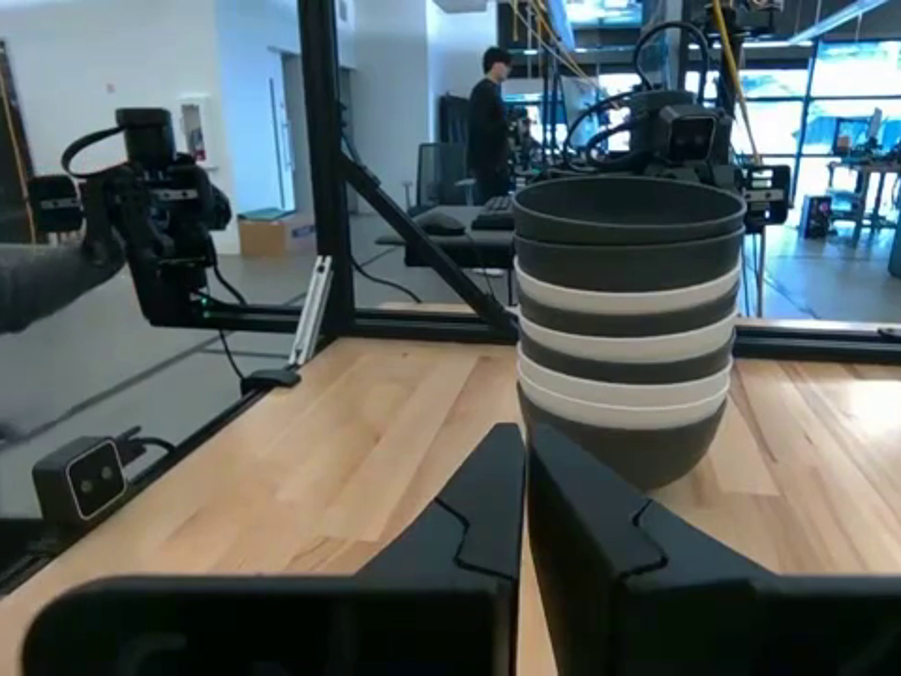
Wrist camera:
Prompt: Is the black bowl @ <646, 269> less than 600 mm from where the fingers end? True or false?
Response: True

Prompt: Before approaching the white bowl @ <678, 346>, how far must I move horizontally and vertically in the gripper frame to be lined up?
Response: Right 113 mm, then down 76 mm

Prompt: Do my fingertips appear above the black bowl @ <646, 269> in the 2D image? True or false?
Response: False

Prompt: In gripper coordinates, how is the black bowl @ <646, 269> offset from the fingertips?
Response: Right 88 mm, then down 28 mm, then forward 245 mm

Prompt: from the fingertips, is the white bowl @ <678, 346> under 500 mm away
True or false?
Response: True

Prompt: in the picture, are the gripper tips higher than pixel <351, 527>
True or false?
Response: True

